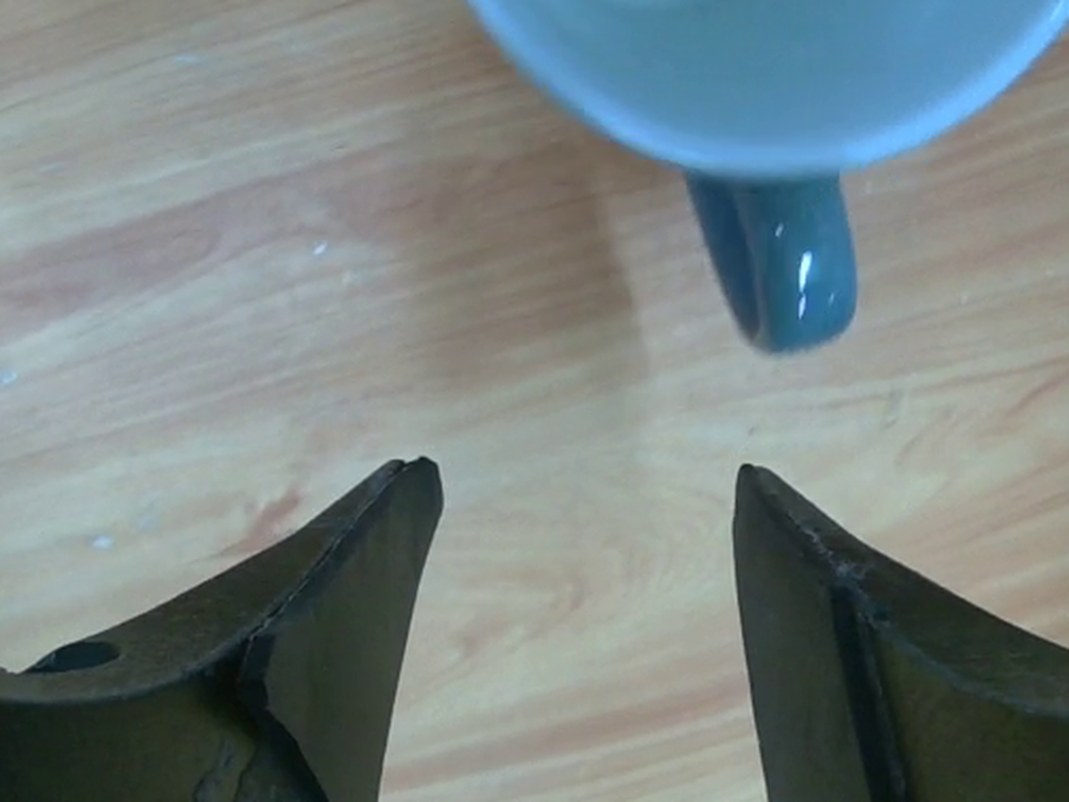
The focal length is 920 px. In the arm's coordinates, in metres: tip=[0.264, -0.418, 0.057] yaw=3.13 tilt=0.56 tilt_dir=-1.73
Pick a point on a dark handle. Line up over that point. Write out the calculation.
Dark handle: at (776, 224)
Going straight down, the gripper lands at: (555, 383)
Error right in the picture ≈ 0.022 m
Error up in the picture ≈ 0.046 m
Picture right, in the arm's axes = (cos(yaw), sin(yaw)) = (cos(3.13), sin(3.13)) = (-1.000, 0.012)
Picture up, in the arm's axes = (-sin(yaw), cos(yaw)) = (-0.012, -1.000)
Move = error right × picture right + error up × picture up = 0.022 × (-1.000, 0.012) + 0.046 × (-0.012, -1.000) = (-0.023, -0.046) m
Goal = tip + move = (0.264, -0.418) + (-0.023, -0.046) = (0.241, -0.464) m
Distance to move = √((-0.023)² + (-0.046)²) = 0.051 m
Lined up before the move (within 0.02 m)? 0.051 ≥ 0.02, so no
